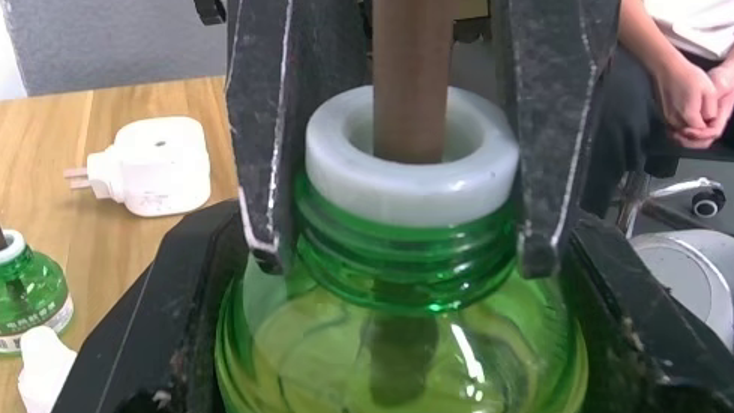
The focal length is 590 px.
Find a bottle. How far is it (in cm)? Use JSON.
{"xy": [382, 305], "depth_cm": 6.0}
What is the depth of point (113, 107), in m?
0.500
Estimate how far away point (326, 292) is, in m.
0.061
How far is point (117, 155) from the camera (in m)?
0.356
